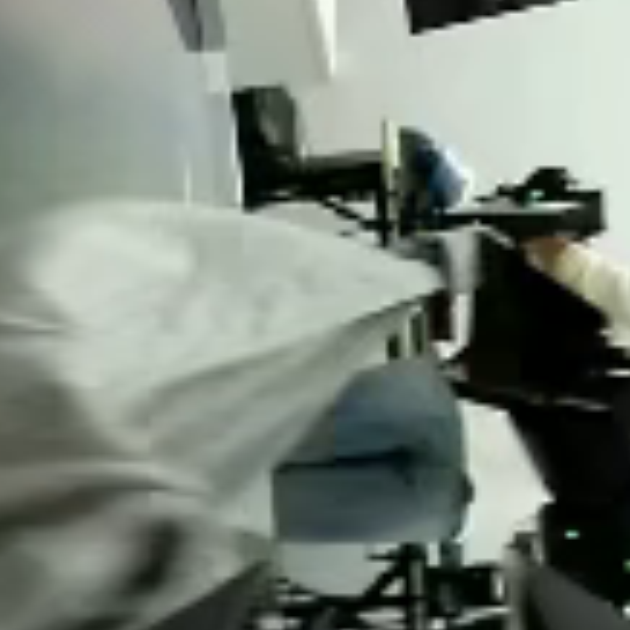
Query: Between pixel 551,26 and pixel 251,170, what's closest to the camera?
Result: Pixel 251,170.
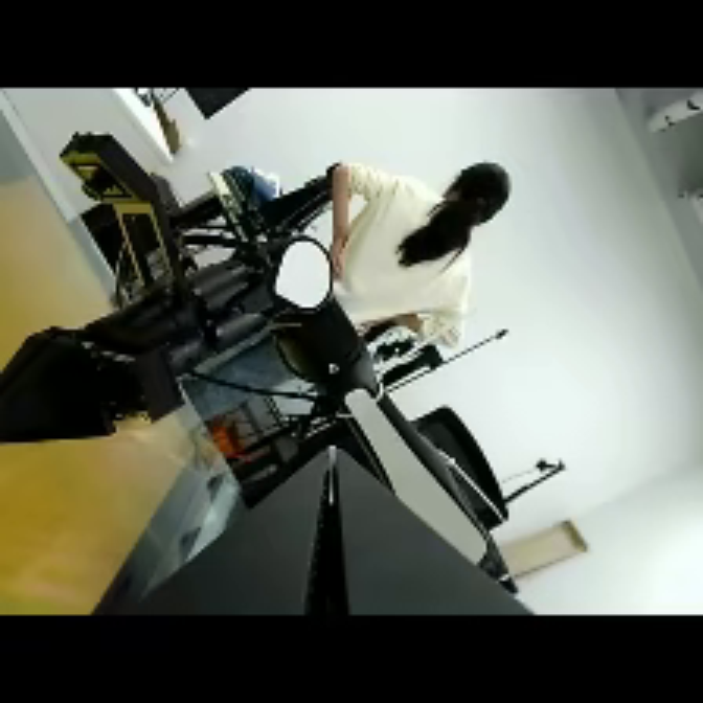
Query: Between pixel 491,230 and pixel 123,437, what's closest to the camera?
Result: Pixel 123,437.
